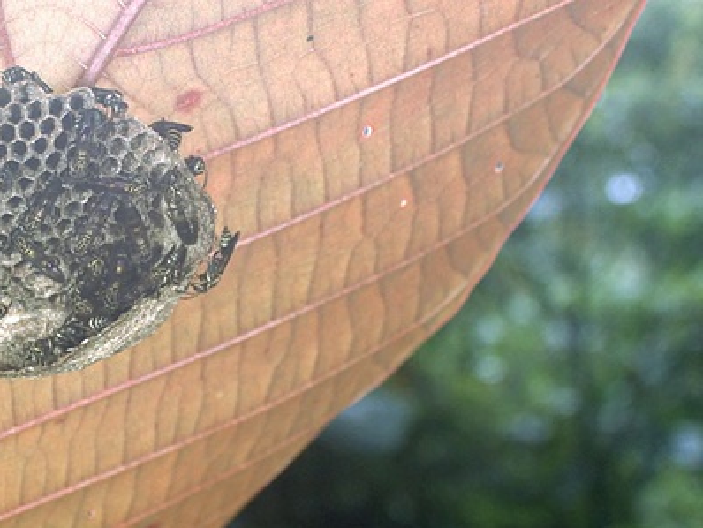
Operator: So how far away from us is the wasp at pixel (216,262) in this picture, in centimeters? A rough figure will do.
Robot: Around 22 cm
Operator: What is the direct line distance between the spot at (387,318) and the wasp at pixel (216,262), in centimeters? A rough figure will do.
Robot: Around 3 cm
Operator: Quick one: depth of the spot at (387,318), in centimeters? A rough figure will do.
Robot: Around 24 cm
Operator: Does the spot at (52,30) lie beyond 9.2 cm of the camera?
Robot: Yes
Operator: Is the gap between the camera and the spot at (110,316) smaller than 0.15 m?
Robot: No
